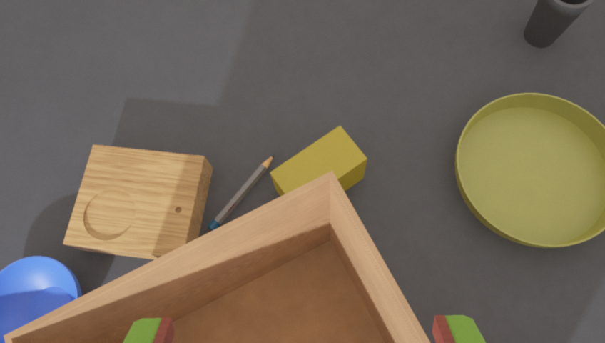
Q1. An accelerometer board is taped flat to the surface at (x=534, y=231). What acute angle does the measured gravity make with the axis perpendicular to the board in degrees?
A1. 0

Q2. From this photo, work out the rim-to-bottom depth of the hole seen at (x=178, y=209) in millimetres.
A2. 3

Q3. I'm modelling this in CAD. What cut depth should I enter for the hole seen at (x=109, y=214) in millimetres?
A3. 3

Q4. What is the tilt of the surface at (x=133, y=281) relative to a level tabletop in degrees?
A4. 89

